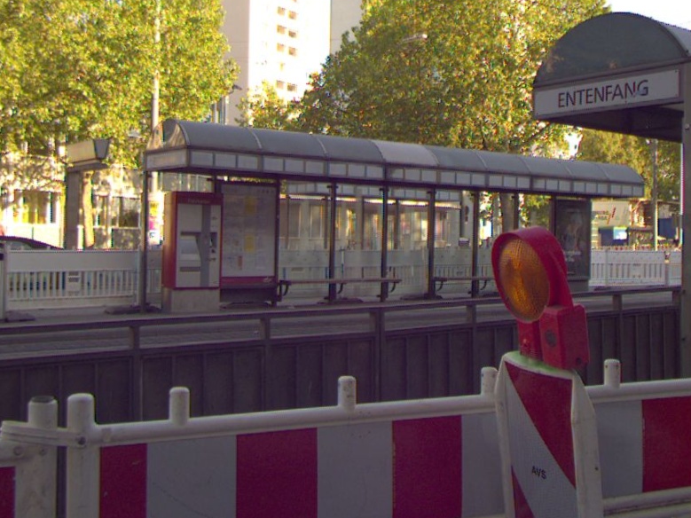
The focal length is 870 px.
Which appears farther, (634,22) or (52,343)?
(52,343)

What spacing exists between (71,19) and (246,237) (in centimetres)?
2271

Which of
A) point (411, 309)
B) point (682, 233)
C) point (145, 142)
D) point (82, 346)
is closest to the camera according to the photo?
point (682, 233)

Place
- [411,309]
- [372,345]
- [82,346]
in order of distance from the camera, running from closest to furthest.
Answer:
[372,345], [82,346], [411,309]

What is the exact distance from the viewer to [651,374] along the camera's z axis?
6380mm

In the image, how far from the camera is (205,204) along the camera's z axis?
1479cm

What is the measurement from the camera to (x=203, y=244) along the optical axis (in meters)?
14.8

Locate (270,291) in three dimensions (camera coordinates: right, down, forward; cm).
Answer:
(-139, 57, 1629)

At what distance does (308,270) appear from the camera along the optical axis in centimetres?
1712

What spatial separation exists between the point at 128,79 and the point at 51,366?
24705mm

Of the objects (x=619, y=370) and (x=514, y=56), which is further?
(x=514, y=56)

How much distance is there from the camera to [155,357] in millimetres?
10080

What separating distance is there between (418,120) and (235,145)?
1529 inches

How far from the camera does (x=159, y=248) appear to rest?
1470 centimetres

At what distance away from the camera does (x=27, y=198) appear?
51208mm

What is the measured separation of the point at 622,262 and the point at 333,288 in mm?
9668

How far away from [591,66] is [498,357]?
2.93 metres

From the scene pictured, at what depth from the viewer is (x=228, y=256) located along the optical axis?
1569 cm

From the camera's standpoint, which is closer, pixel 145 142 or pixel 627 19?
pixel 627 19

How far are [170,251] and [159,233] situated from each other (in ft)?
1.51

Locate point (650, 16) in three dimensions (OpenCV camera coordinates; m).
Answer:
(2.43, -1.86, 6.89)

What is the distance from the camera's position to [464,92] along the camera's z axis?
139ft

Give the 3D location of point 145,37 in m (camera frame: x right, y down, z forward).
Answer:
(-8.02, -8.56, 34.78)
